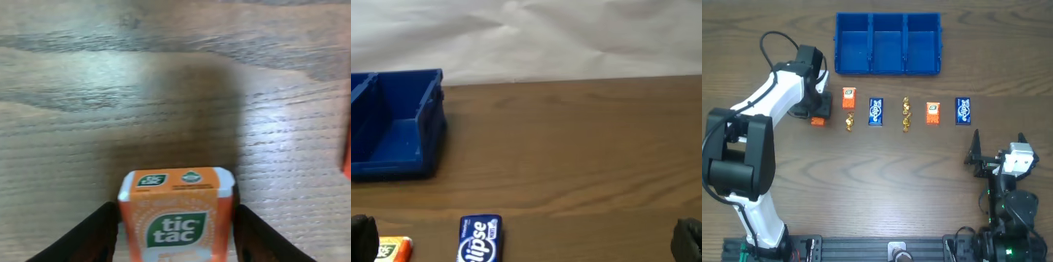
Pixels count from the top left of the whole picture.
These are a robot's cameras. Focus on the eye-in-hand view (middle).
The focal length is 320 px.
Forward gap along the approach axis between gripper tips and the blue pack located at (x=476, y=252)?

4.2in.

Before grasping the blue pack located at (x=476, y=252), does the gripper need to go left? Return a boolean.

True

